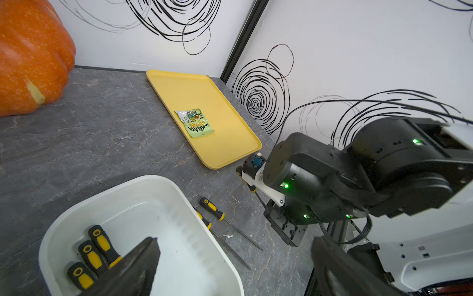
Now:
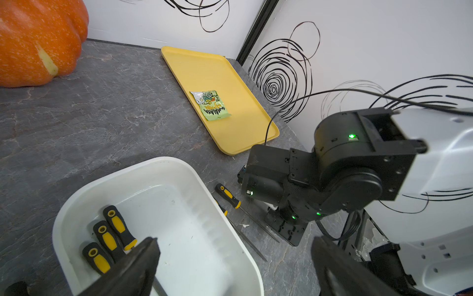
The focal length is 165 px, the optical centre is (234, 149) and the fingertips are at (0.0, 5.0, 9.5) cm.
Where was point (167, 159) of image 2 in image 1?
[151, 178]
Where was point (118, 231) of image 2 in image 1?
[103, 250]
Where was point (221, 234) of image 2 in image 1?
[205, 247]
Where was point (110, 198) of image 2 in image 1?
[95, 218]
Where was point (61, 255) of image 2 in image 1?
[47, 274]
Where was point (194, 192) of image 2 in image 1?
[178, 207]
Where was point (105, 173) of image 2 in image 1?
[90, 193]
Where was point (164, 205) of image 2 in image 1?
[148, 221]
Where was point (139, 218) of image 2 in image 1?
[124, 236]
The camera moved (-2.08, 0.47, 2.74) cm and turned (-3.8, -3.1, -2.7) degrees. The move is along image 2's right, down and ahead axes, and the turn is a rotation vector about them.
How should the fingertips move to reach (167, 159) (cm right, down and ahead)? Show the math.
Same point in image 1: (151, 178)
Lens distortion: small
Corrected for the turn = (151, 178) rotated by (3.8, 3.1, 2.7) degrees = (162, 163)
Shift in x = 162 − 167 = -5 px, too small to triangulate
Depth ≈ 25.2 cm
Right of the camera = (x − centre x) × depth / focal length = (167 − 234) × 25.2 / 165 = -10.2 cm
Down from the camera = (y − centre y) × depth / focal length = (159 − 149) × 25.2 / 165 = 1.5 cm
From the fingertips = (right, down, depth) − fingertips = (-10.2, 1.5, 25.2) − (0.0, 5.0, 9.5) = (-10.2, -3.5, 15.7) cm
Between the fingers? no
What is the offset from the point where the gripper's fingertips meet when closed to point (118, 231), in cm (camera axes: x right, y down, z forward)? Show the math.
Same point in image 1: (103, 250)
Lens distortion: small
Corrected for the turn = (103, 250) rotated by (3.8, 3.1, 2.7) degrees = (117, 226)
Shift in y = 226 − 231 = -5 px, too small to triangulate
Depth ≈ 21.7 cm
Right of the camera ≈ -15.4 cm
Down from the camera ≈ 10.1 cm
From the fingertips = (right, down, depth) − fingertips = (-15.4, 10.1, 21.7) − (0.0, 5.0, 9.5) = (-15.4, 5.1, 12.2) cm
Between the fingers? no
